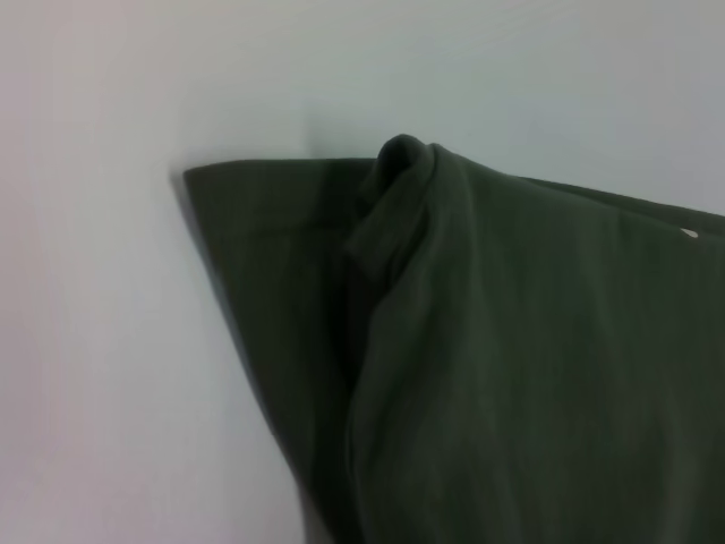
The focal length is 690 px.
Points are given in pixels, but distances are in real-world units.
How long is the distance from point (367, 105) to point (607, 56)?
154 millimetres

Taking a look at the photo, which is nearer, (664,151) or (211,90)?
(211,90)

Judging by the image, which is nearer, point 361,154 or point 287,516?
point 287,516

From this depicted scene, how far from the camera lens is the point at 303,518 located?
0.176m

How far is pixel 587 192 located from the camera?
28.0 centimetres

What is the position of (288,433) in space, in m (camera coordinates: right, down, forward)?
(-0.017, 0.041, 0.180)

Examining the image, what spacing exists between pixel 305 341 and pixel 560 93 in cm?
17.3

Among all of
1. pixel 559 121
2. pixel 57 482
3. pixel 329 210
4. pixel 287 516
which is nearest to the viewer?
pixel 57 482

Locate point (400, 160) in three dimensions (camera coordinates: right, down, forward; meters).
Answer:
(0.013, -0.033, 0.197)

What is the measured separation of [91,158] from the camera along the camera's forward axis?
172mm

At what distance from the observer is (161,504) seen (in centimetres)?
15.8

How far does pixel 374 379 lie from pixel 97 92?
10.4 cm

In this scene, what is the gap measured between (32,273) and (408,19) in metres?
0.162

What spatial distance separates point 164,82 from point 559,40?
189 millimetres

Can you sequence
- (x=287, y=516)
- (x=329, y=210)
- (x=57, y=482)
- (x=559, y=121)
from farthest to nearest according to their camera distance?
(x=559, y=121) > (x=329, y=210) > (x=287, y=516) > (x=57, y=482)

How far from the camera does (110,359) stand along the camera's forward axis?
0.161 metres

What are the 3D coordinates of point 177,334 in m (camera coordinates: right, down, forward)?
(-0.044, 0.015, 0.171)

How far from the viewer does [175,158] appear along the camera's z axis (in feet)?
0.605

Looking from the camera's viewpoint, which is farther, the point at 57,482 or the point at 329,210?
the point at 329,210

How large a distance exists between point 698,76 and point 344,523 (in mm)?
313

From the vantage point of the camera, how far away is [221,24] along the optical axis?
0.674 ft

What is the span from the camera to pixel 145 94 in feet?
0.607

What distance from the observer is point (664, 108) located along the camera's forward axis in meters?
0.339
